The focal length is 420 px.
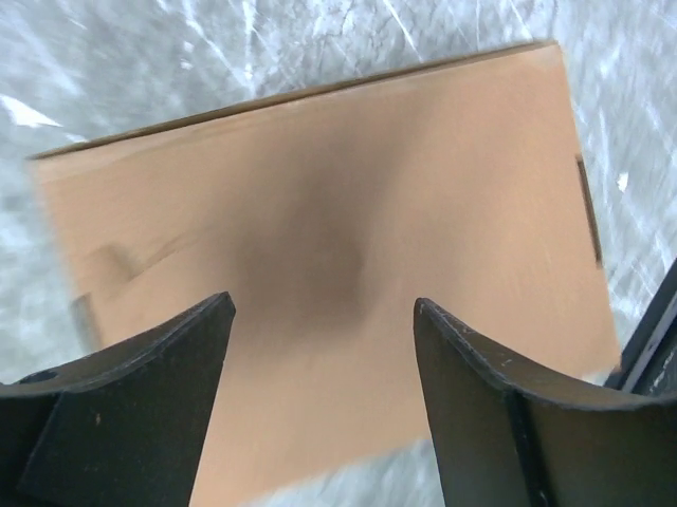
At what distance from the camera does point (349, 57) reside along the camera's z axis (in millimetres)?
255

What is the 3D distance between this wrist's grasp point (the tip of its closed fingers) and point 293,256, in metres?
0.052

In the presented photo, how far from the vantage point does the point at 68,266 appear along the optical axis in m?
0.179

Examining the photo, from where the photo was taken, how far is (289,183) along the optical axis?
0.192 metres

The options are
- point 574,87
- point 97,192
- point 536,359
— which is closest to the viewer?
point 97,192

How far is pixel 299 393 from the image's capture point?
0.202 meters

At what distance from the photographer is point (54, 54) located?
226 mm

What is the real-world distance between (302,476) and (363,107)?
18.3 centimetres

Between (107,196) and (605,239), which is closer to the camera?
(107,196)

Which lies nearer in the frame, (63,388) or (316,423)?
(63,388)

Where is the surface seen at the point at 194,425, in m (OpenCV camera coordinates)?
(-0.040, 0.047, 0.114)

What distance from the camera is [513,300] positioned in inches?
8.59

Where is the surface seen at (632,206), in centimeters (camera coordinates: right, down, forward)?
(21.7, -3.7, 30.1)

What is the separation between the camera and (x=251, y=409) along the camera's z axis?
198 millimetres

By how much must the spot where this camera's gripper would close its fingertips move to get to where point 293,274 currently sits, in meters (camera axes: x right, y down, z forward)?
(-0.015, -0.009, 0.047)

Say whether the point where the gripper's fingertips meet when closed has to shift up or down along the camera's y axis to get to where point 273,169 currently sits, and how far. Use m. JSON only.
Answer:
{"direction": "up", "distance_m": 0.058}

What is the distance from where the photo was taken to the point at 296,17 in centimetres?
24.8

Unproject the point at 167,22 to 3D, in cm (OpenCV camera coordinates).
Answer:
(-9.7, -13.4, 23.5)

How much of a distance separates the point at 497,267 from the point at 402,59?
0.145 m

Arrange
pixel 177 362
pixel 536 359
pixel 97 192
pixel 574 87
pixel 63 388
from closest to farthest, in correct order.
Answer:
pixel 63 388 → pixel 177 362 → pixel 97 192 → pixel 536 359 → pixel 574 87

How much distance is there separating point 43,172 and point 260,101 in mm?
122

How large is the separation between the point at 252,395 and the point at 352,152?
0.411 feet

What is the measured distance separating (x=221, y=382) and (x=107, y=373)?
4.82 inches

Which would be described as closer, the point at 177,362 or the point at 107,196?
the point at 177,362

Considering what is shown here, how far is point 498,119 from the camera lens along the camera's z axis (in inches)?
8.15

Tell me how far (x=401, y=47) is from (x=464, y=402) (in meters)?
0.237

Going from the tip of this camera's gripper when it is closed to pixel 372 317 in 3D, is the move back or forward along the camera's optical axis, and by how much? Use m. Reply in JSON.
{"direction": "forward", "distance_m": 0.056}
